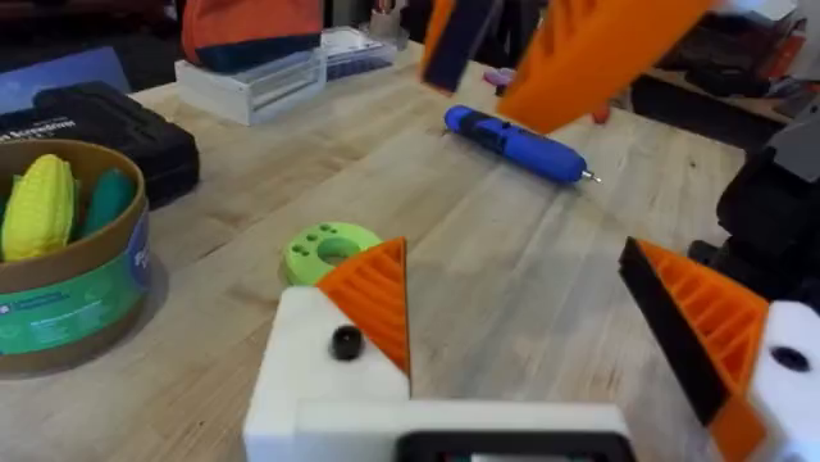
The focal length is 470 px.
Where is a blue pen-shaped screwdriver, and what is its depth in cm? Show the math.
Position in the image: (519, 145)
Edge pixels: (445, 113), (599, 181)
Size in pixels = √((599 − 445)² + (181 − 113)²) = 168 px
True size ≈ 23.0 cm
Distance from the camera = focal length × true size ÷ size in pixels = 470 × 23.0 ÷ 168 = 64.3 cm
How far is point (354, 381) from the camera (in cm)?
12.4
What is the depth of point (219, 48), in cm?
56.5
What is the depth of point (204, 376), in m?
0.311
